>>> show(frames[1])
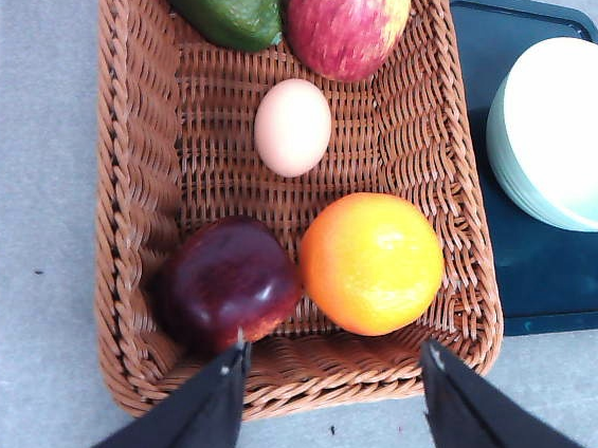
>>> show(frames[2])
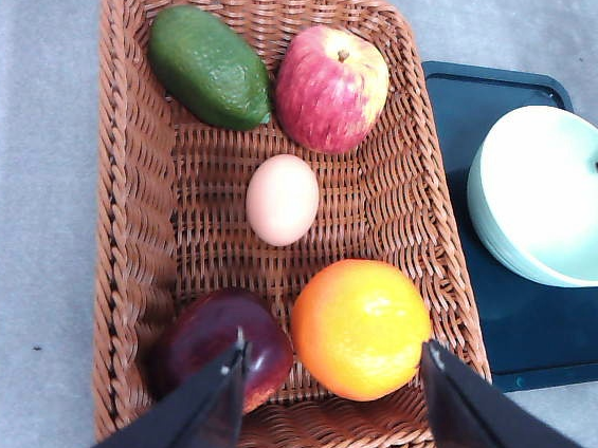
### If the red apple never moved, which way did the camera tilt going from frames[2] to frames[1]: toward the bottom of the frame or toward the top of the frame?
Toward the top of the frame

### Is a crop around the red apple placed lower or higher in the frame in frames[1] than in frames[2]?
Lower

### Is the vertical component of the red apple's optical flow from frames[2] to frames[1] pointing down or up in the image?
Down

